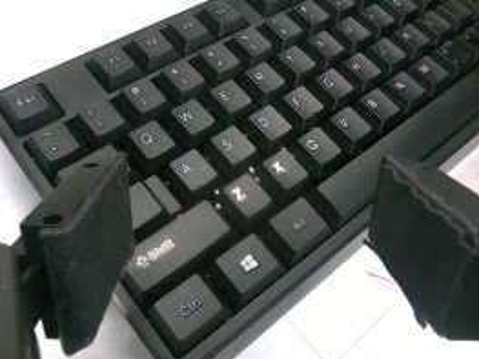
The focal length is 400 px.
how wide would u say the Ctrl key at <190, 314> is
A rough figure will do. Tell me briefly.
Somewhere near 2 centimeters.

